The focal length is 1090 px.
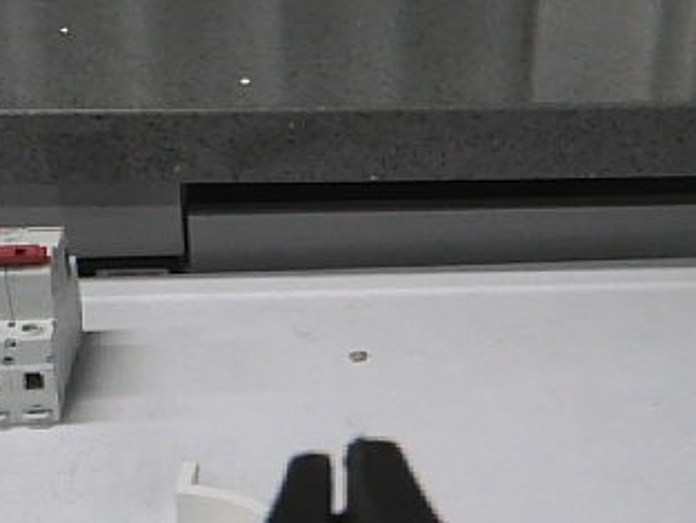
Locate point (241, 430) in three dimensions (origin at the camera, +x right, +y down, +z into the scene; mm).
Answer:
(-45, 71, 463)

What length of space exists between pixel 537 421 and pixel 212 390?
0.14 metres

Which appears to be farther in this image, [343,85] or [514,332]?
[343,85]

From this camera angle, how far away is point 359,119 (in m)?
0.55

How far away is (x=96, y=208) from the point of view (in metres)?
0.57

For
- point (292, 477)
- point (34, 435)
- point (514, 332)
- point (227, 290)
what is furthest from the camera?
point (227, 290)

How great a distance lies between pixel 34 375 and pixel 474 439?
18.4 centimetres

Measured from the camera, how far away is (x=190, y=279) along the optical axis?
0.59 m

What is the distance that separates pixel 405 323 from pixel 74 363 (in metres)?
0.16

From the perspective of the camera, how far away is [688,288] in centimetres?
58.4

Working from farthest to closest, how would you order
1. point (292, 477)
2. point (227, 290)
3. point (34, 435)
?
1. point (227, 290)
2. point (34, 435)
3. point (292, 477)

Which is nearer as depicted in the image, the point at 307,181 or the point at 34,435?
the point at 34,435

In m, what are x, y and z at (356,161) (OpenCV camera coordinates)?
(0.005, -0.051, 0.555)

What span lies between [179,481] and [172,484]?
1.32 inches

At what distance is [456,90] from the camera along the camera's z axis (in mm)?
576

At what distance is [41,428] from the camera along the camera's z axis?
46.2 cm

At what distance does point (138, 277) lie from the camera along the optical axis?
589 mm

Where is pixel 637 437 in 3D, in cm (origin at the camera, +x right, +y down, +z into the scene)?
(12.0, 7.3, 46.0)

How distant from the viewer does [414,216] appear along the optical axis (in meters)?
0.59

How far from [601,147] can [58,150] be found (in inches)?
10.78

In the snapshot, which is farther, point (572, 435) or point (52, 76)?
point (52, 76)

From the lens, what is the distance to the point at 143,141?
543 mm

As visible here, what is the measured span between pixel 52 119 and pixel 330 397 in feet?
0.64
